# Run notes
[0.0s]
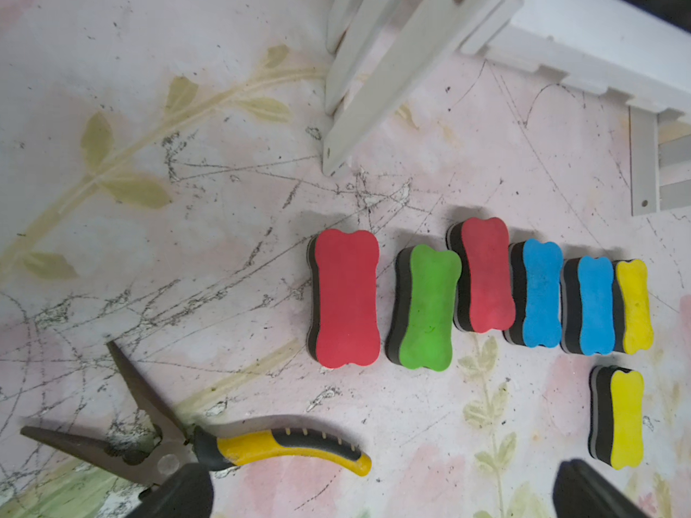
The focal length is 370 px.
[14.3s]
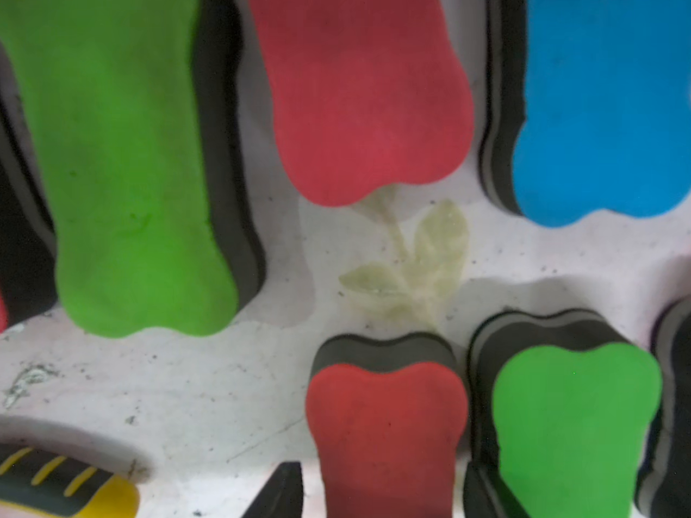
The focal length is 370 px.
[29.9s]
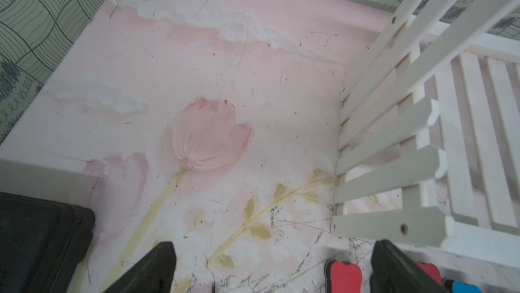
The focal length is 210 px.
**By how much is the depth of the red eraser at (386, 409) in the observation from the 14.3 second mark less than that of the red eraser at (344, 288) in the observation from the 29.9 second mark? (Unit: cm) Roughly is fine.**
15 centimeters.

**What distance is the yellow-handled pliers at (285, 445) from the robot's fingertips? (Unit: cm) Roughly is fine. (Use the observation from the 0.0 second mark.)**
~11 centimeters.

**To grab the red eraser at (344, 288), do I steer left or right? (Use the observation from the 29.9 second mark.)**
Right.

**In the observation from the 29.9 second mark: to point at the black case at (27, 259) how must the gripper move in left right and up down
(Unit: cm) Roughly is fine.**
21 centimeters left, 8 centimeters down.

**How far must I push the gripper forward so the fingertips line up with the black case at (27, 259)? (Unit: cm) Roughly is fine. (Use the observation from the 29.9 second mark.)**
~5 centimeters.

